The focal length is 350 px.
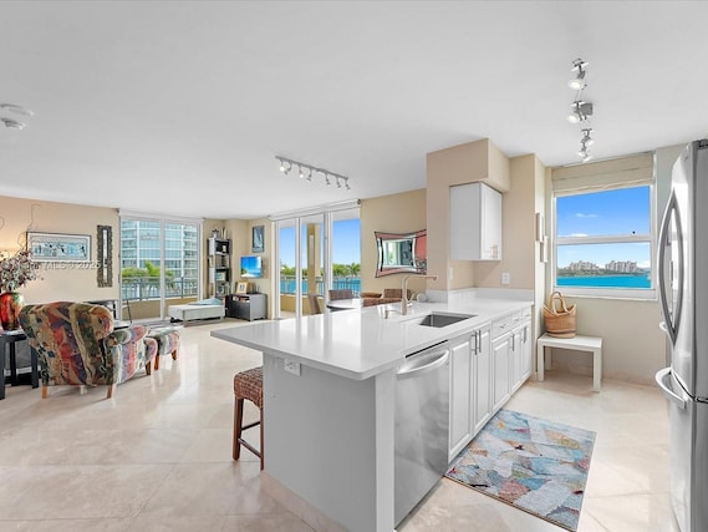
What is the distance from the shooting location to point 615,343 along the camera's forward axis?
3.98 m

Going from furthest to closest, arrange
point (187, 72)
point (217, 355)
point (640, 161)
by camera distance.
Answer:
1. point (217, 355)
2. point (640, 161)
3. point (187, 72)

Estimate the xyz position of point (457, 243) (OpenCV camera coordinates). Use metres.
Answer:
(1.01, -0.22, 3.51)

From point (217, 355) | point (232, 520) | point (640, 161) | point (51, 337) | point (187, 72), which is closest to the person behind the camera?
point (232, 520)

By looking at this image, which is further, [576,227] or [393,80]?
[576,227]

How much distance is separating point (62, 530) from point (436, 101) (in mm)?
3333

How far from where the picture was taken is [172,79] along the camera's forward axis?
7.22 ft

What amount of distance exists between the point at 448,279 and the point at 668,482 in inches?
79.0

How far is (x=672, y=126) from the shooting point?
3130 millimetres

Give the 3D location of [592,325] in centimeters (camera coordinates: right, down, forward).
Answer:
(270, 68, 412)

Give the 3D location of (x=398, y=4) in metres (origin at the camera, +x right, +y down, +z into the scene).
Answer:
(0.20, -1.19, 1.61)

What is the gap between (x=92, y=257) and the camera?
21.8 ft

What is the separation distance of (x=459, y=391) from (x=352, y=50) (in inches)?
83.6

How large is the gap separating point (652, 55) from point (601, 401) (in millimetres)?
2808

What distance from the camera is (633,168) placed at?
12.7ft

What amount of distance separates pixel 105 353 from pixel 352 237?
4.61 meters

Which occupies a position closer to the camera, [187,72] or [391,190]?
[187,72]

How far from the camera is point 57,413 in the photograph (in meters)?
2.99

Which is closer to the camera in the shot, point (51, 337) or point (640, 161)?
point (51, 337)

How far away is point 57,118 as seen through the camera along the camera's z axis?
2.72m

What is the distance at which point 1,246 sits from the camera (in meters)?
5.60

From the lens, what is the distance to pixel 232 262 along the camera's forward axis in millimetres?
8906

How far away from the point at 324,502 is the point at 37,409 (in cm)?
305
